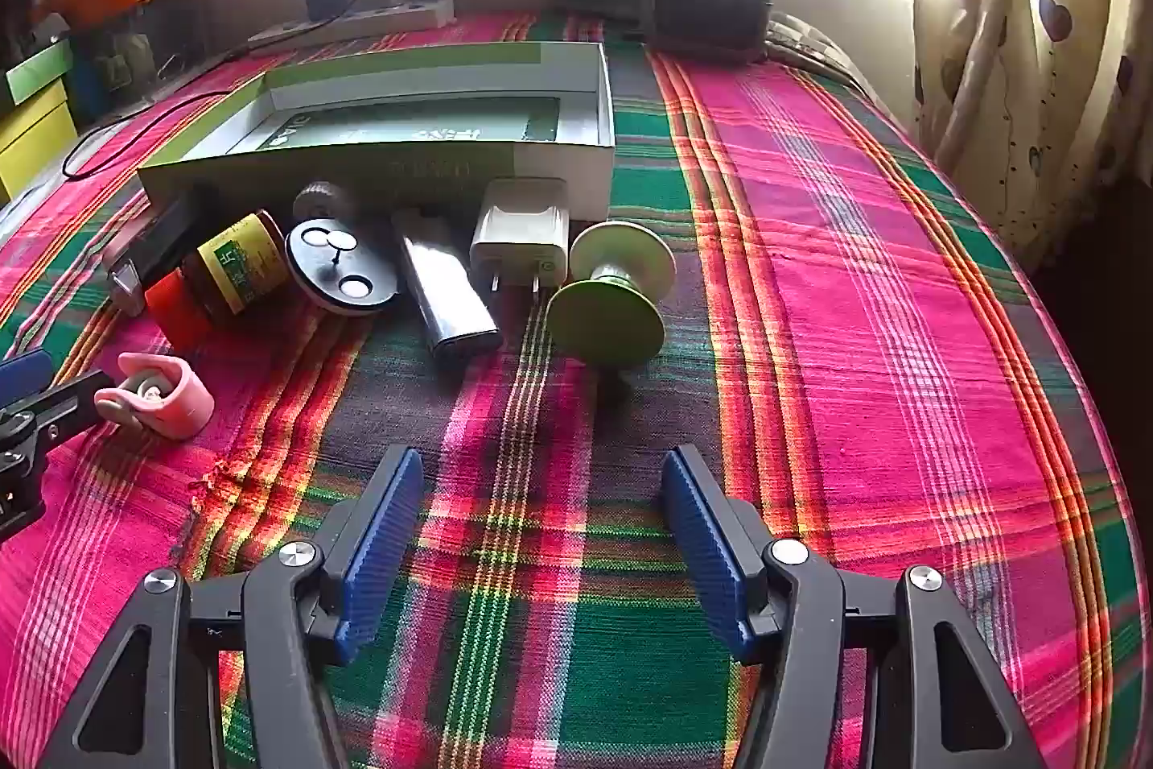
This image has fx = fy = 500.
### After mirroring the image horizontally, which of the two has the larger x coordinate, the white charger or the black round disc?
the black round disc

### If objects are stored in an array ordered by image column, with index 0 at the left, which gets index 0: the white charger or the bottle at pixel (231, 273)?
the bottle

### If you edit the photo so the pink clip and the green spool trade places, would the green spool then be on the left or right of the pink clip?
left

